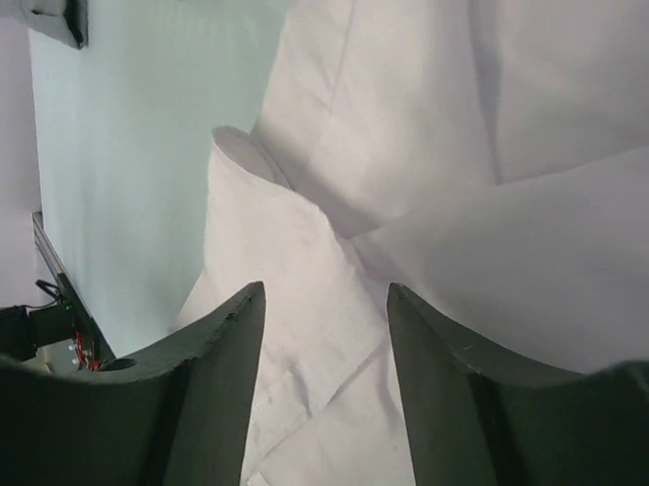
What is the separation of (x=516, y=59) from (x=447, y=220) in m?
0.070

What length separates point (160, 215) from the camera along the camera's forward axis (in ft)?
1.345

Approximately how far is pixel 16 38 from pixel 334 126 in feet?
2.326

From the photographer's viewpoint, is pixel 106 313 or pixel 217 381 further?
pixel 106 313

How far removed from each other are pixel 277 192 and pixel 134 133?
0.885 feet

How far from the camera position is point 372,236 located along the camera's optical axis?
214 mm

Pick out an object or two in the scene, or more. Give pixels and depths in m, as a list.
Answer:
- white long sleeve shirt (426, 153): 0.184 m
- table (131, 153): 0.444 m

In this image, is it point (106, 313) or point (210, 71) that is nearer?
point (210, 71)

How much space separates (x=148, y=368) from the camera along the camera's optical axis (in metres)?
0.071

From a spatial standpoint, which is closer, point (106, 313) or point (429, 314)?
point (429, 314)

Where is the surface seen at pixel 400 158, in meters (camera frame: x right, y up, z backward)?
(0.035, 0.039, -0.193)

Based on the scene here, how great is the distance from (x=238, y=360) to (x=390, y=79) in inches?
5.85

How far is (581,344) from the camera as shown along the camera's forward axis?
15.0 centimetres

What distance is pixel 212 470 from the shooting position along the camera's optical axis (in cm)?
8.4

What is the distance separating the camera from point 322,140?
232 millimetres

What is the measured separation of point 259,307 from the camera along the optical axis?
0.451 feet

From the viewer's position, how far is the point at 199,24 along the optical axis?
313 millimetres

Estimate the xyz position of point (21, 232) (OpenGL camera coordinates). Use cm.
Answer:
(-62.5, 1.0, -80.1)
